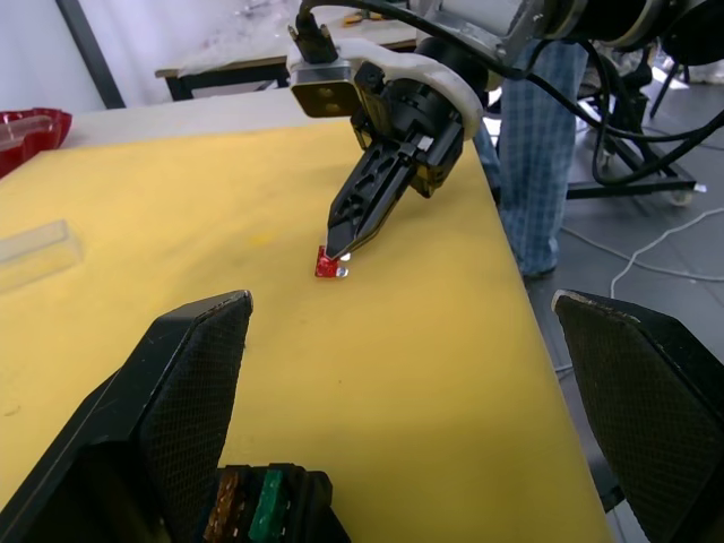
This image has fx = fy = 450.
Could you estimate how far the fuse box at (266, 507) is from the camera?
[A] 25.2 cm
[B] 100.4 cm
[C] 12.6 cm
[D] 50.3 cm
[C]
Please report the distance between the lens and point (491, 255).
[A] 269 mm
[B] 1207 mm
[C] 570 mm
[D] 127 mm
[A]
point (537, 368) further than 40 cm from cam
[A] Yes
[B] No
[B]
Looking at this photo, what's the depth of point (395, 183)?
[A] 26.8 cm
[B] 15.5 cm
[A]
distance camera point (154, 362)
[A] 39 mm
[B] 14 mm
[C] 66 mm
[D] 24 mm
[C]
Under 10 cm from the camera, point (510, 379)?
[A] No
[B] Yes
[A]
